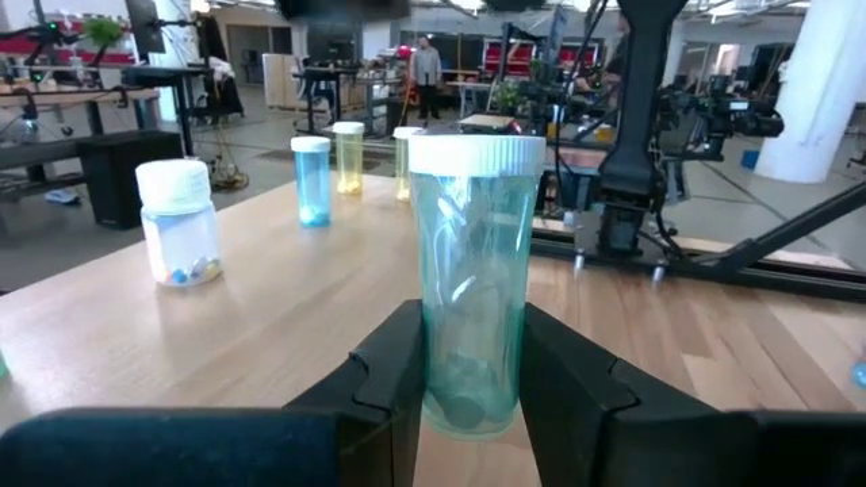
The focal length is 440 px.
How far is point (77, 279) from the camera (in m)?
0.23
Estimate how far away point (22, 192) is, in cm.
273.8
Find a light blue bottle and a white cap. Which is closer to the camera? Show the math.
Light blue bottle: pixel (311, 148), depth ≈ 30.5 cm
White cap: pixel (479, 156), depth ≈ 7.9 cm
Compare the depths: 7.9 < 30.5
Closer: white cap
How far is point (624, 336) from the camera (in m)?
0.47
